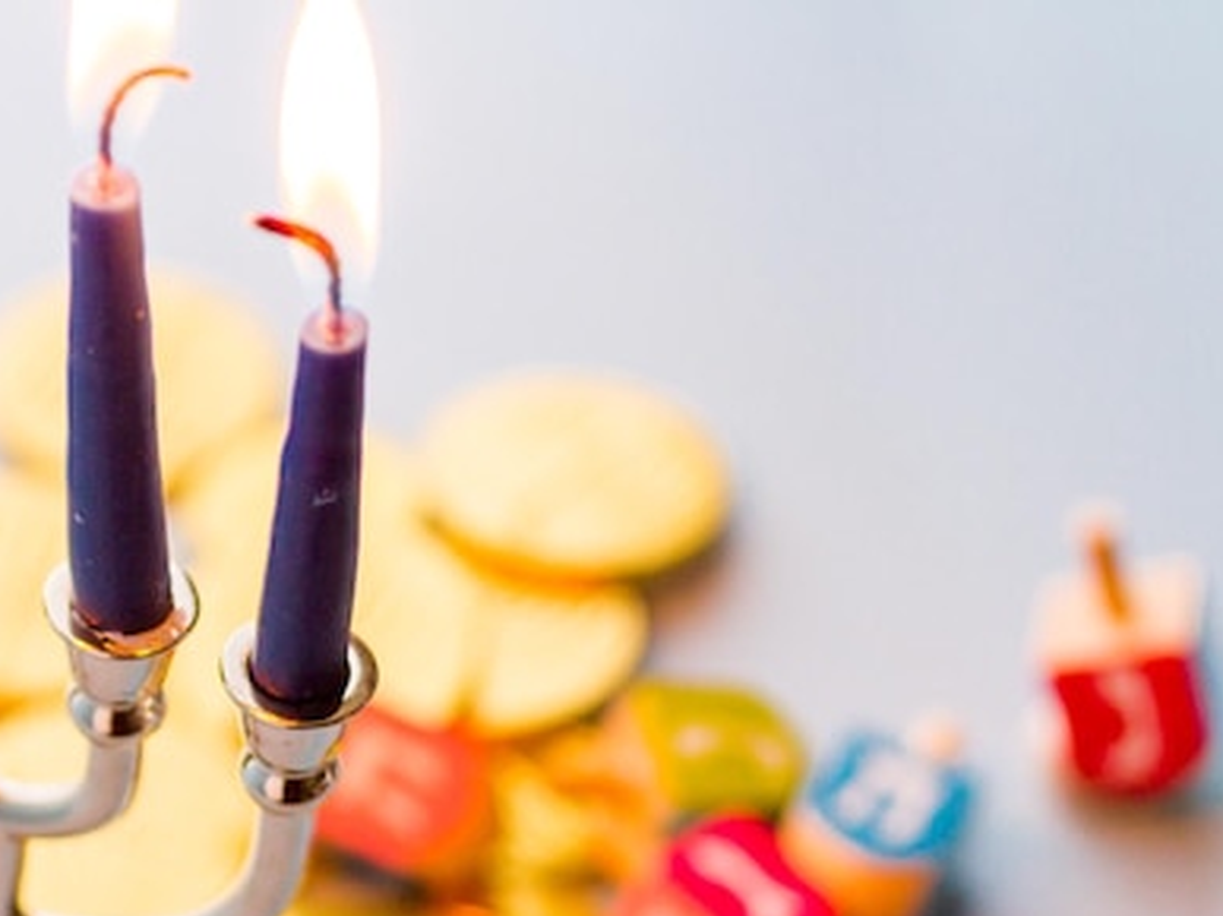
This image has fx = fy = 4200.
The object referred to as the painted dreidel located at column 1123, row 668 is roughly 0.039 m long.
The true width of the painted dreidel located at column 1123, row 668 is 0.021 m.
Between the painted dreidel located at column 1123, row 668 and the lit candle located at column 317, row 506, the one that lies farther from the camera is the painted dreidel.
